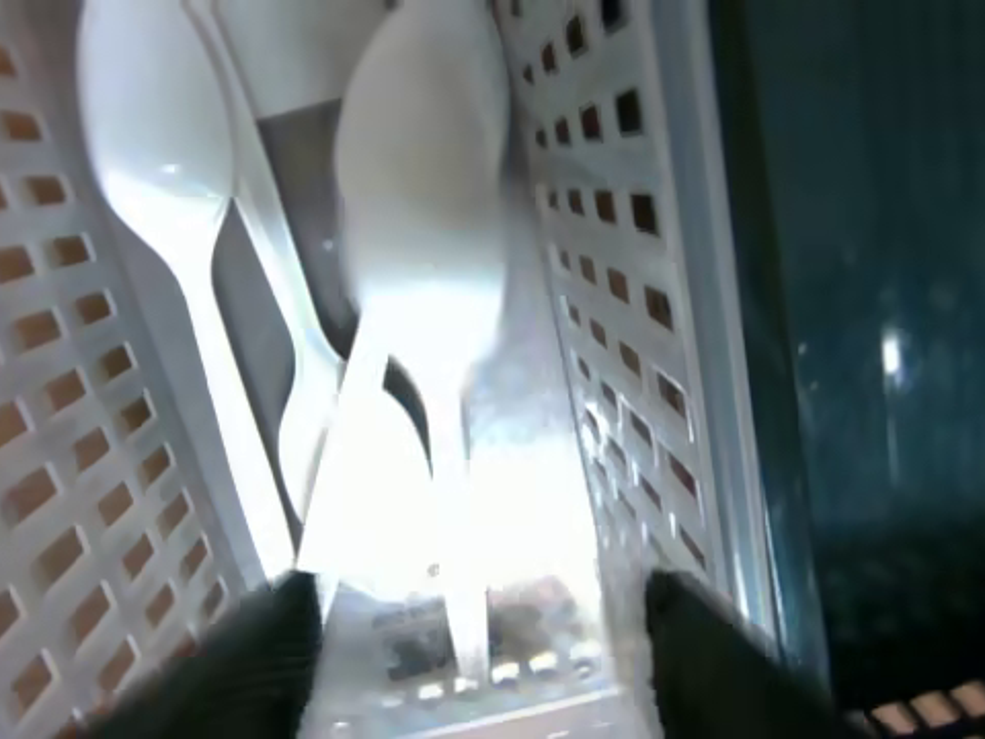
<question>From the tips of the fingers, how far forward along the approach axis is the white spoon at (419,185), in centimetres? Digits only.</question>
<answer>9</answer>
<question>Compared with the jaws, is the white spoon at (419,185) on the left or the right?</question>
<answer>left</answer>
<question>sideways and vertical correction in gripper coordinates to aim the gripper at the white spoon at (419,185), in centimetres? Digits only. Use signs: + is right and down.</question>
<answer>(-1, -4)</answer>
